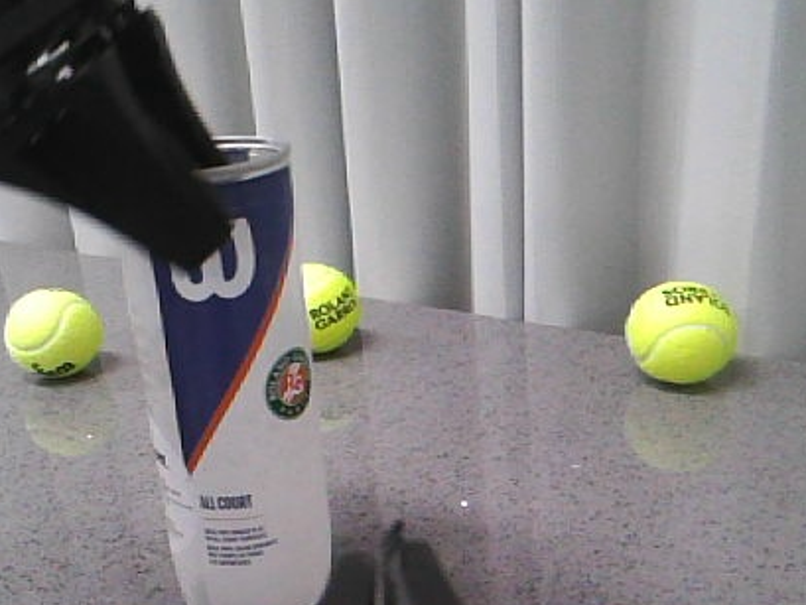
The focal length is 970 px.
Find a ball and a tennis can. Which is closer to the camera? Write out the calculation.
Ball: at (678, 328), depth ≈ 59.9 cm
Tennis can: at (223, 326), depth ≈ 36.5 cm
Comparison: 36.5 < 59.9
Answer: tennis can
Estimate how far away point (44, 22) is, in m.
0.29
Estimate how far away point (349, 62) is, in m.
0.74
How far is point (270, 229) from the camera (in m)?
0.36
